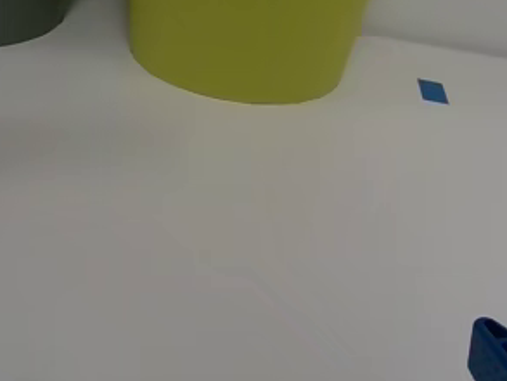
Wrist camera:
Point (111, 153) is 0.0 cm above the table.
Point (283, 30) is 5.2 cm above the table.
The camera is 19.1 cm above the table.
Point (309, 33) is 5.0 cm above the table.
